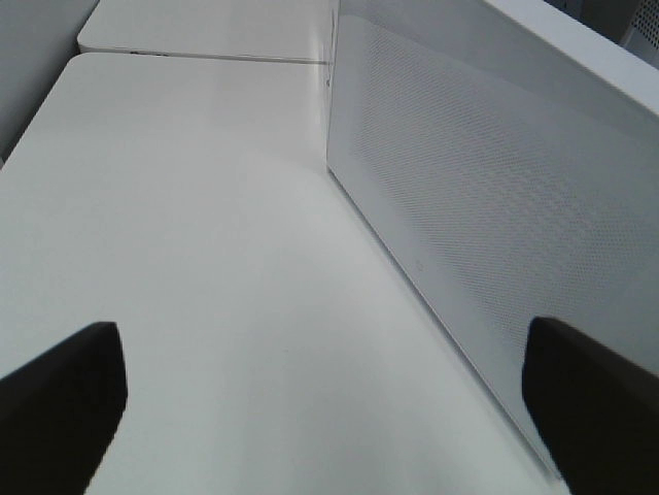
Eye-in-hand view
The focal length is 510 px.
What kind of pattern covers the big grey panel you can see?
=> It is covered in a fine, regular pattern of tiny dots.
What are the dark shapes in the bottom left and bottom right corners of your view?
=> They look like the two black fingers of your own gripper.
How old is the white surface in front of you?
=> I can't tell its age from the photo.
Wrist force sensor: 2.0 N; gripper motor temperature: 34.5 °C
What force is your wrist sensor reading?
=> 2.0 N
Which is the far one, point [403, 61] or point [176, 278]?
=> point [176, 278]
